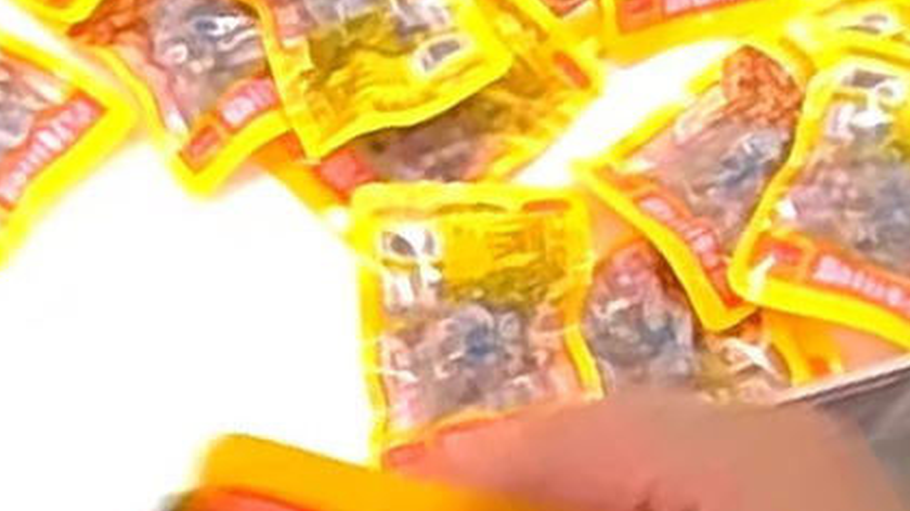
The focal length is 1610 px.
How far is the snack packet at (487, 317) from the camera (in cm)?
57.0
